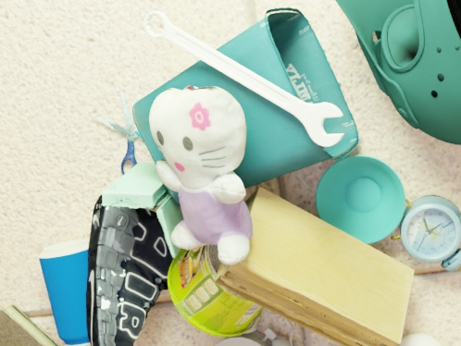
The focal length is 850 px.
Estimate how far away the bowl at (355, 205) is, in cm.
116.1
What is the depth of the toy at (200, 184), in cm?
98.5
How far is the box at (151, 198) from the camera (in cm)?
112.9
